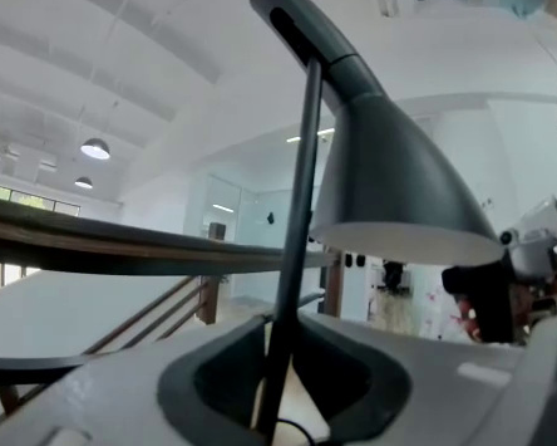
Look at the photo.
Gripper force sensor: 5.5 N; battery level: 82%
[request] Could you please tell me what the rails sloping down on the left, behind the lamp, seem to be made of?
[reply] They look like wood.
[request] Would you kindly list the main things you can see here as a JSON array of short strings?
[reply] ["desk lamp", "pale surface", "railing", "hanging lights", "windows", "white walls", "white ceiling"]
[request] Depth check: which is nearer the camera, the thin lamp stem at pixel (295, 219) or point (267, 202)?
[reply] the thin lamp stem at pixel (295, 219)
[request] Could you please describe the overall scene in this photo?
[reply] A dark desk lamp with a slanted shade stands on a pale surface in the foreground, seen from close up. Behind it is a bright indoor space with white walls, a high white ceiling, hanging lights and a railing. Windows are visible at the far left.
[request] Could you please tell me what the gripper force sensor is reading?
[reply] 5.5 N
[request] Estimate the distance from the camera to point (153, 226). Answer in feet. Roughly is fine.
[reply] 11 feet
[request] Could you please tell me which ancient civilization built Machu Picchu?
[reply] Machu Picchu was built by the Inca civilization.
[request] Quick one: depth of point (193, 207) in feet? Roughly is fine.
[reply] 10 feet
